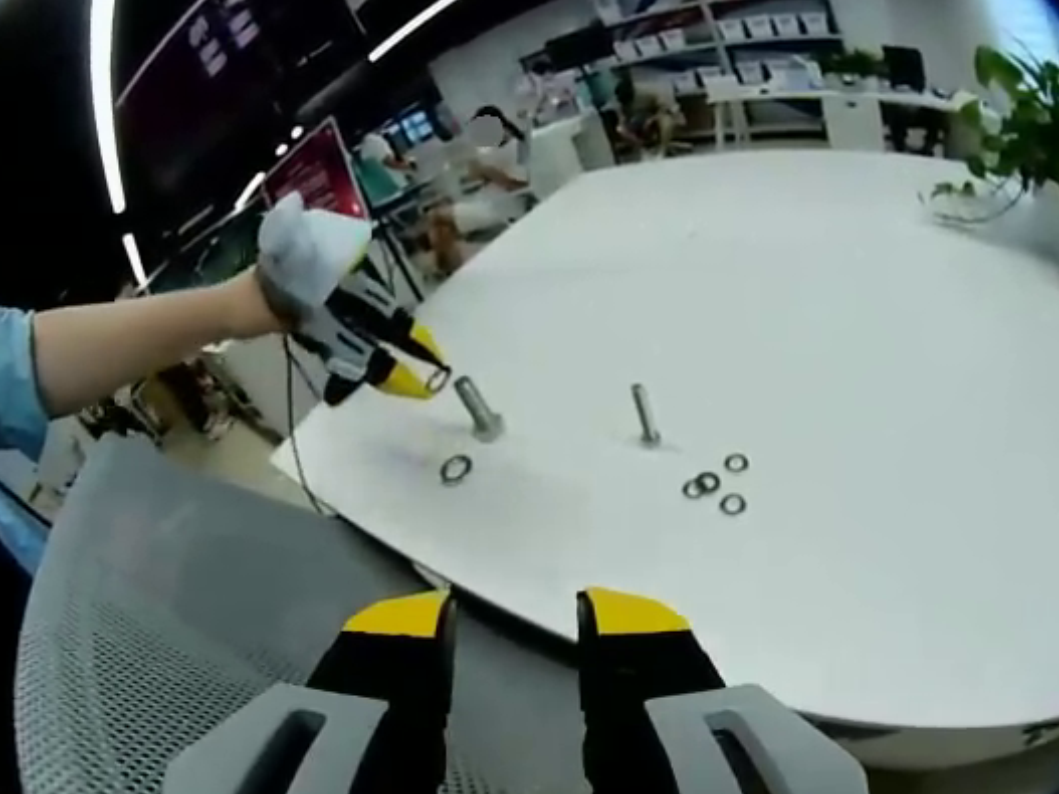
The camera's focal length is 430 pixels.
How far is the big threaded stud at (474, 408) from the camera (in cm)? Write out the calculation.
Actual span ≈ 7.0 cm
Endpoints: (454, 382), (497, 436)
Apparent span = √((497 − 454)² + (436 − 382)²) = 69 px
Depth = focal length × actual span ÷ apparent span = 430 × 7.0 ÷ 69 = 43.6 cm
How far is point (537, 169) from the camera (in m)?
2.632
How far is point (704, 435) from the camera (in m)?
0.313
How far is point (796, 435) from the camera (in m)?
0.269
